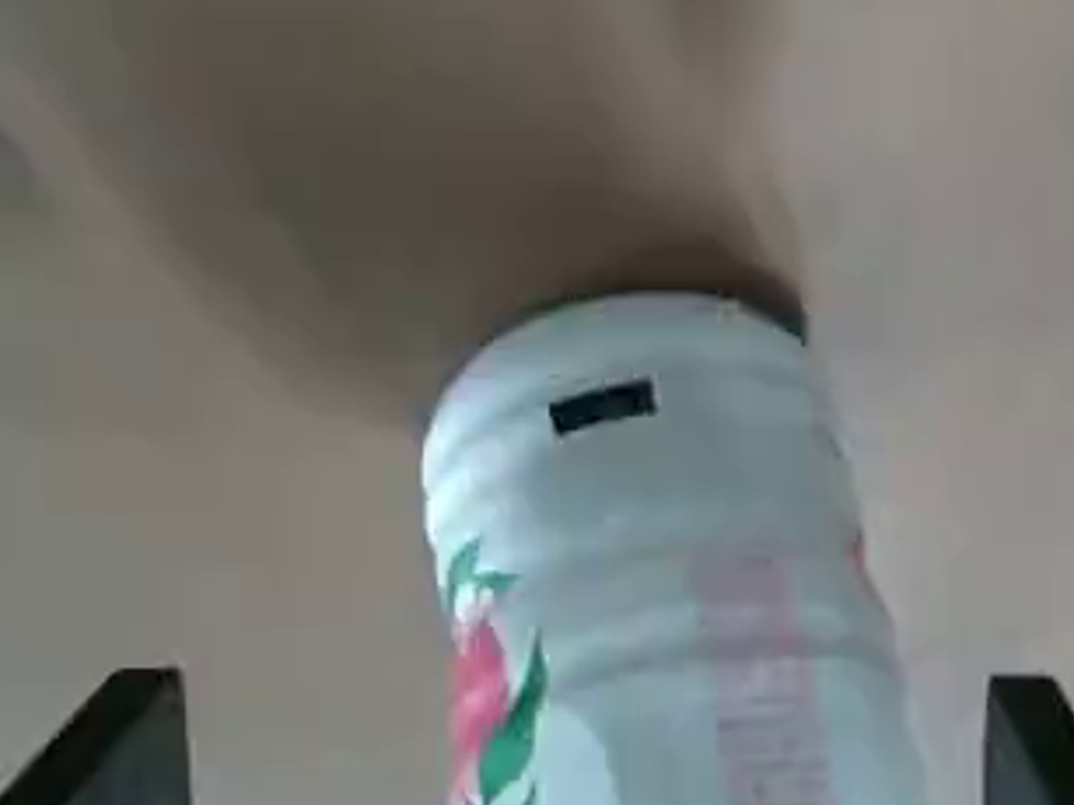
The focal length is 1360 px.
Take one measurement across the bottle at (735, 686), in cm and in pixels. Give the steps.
Real size ≈ 5.8 cm
Endpoints: (453, 716), (895, 670)
Apparent size = √((895 − 453)² + (716 − 670)²) = 444 px
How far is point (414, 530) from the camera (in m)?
0.24
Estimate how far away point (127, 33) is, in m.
0.14
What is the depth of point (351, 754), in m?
0.32
